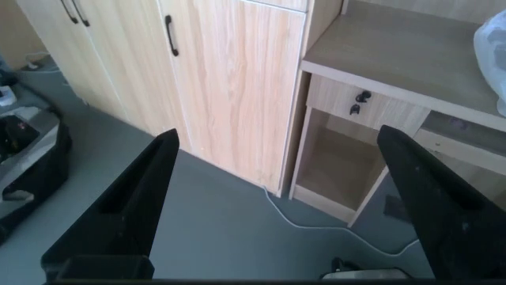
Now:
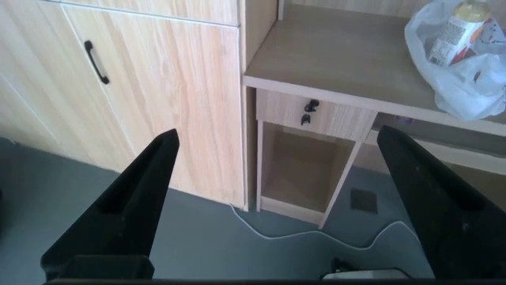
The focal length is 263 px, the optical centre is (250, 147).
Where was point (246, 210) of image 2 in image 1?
[278, 196]
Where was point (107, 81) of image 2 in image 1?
[176, 54]
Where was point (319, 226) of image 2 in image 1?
[348, 225]
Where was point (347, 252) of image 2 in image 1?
[373, 255]
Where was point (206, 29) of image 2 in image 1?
[275, 12]
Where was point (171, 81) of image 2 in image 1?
[234, 59]
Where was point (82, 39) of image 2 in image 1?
[164, 13]
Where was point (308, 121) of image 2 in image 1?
[357, 112]
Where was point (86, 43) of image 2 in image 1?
[166, 17]
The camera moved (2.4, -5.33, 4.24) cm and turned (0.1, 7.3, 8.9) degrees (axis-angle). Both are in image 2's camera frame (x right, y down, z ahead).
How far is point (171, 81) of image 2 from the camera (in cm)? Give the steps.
Match in image 1: (234, 59)
Lens distortion: small
Without the rotation = (234, 59) rotated by (-0.1, -7.3, -8.9) degrees = (186, 64)
Shift in y = 64 - 81 = -17 px
Pixels from centre = 64 - 147 = -83 px
Depth = (focal length × move down - pixels from centre × move ahead) / shift = (263 × (-5.33) - (-83) × 4.24) / (-17) = (-1401.79 - (-351.92)) / (-17) = -1049.87 / (-17) = 61.8 cm
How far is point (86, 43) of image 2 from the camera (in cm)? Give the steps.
Match in image 1: (166, 17)
Lens distortion: small
Without the rotation = (166, 17) rotated by (-0.1, -7.3, -8.9) degrees = (107, 28)
Shift in x = 107 - 86 = 21 px
Pixels from centre = 107 - 250 = -143 px
Depth = (focal length × move right - pixels from centre × move ahead) / shift = (263 × 2.4 - (-143) × 4.24) / 21 = (631.2 - (-606.32)) / 21 = 1237.52 / 21 = 58.9 cm
